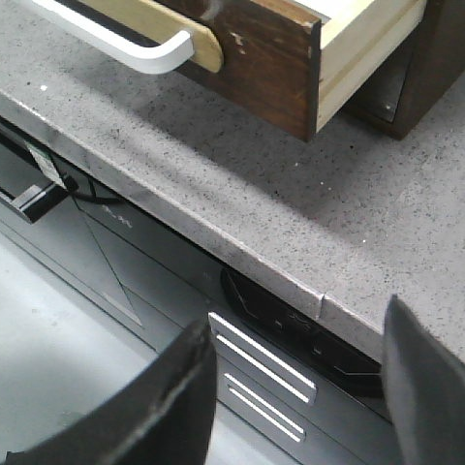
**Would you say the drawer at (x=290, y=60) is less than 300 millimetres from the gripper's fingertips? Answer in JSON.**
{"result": true}

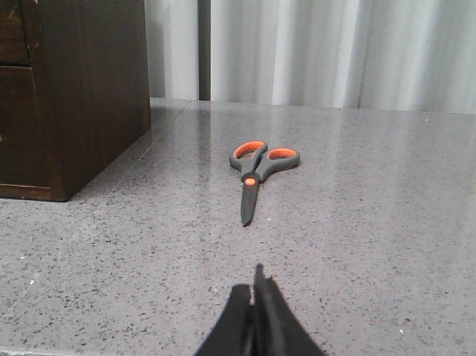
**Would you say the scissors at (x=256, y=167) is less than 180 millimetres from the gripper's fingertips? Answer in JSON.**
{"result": false}

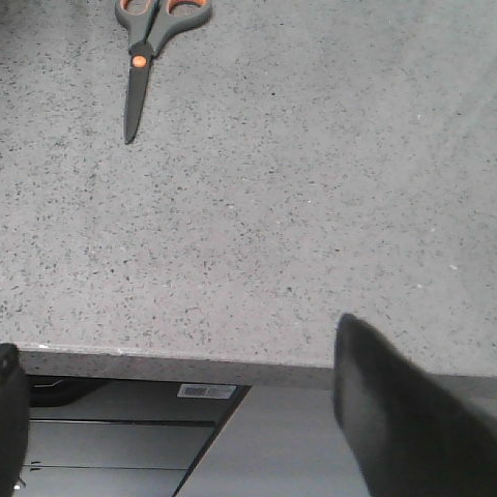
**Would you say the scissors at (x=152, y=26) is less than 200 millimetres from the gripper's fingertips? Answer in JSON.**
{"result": false}

